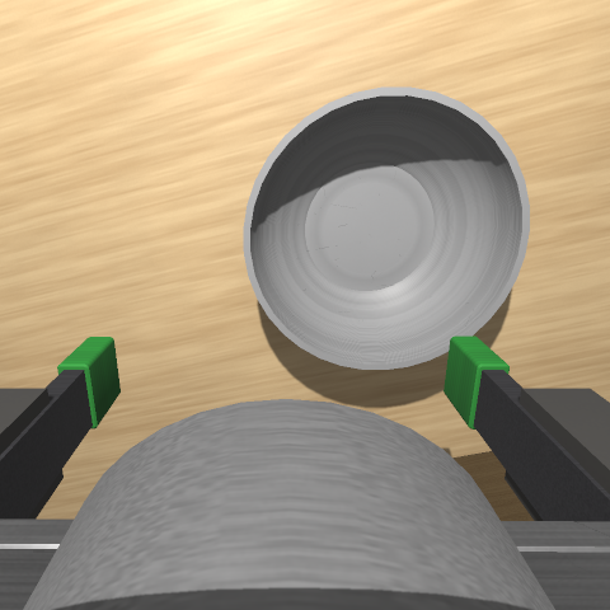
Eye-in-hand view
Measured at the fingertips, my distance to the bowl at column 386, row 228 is 4.3 inches.
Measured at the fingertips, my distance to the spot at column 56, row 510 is 9.2 inches.
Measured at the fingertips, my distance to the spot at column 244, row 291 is 3.8 inches.
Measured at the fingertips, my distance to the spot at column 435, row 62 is 6.2 inches.
